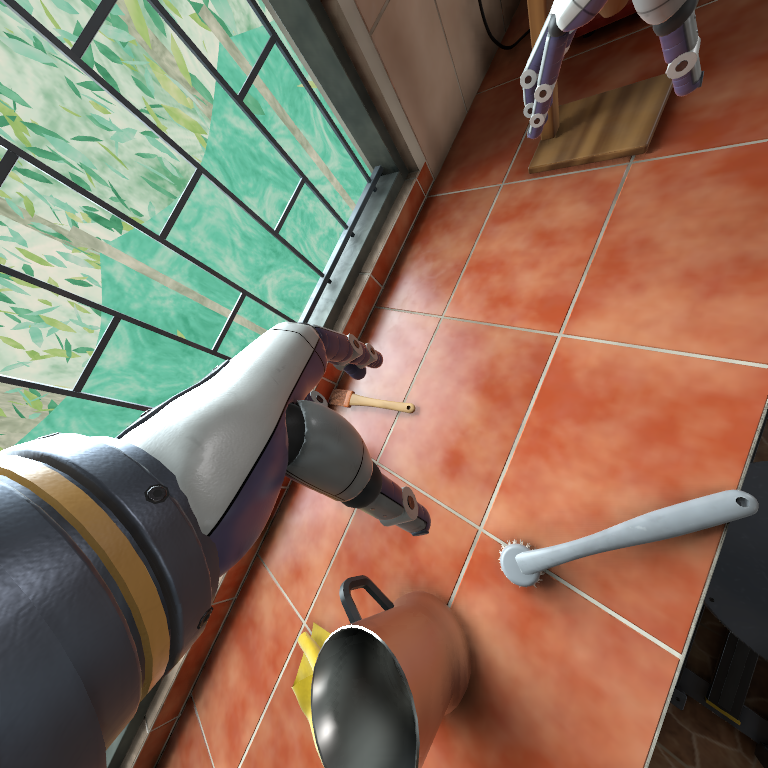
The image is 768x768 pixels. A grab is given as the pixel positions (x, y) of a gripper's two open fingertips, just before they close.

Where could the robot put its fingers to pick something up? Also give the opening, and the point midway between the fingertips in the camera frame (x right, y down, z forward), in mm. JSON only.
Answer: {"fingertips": [[600, 515], [625, 557]], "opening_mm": 42, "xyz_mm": [250, 166, 304]}

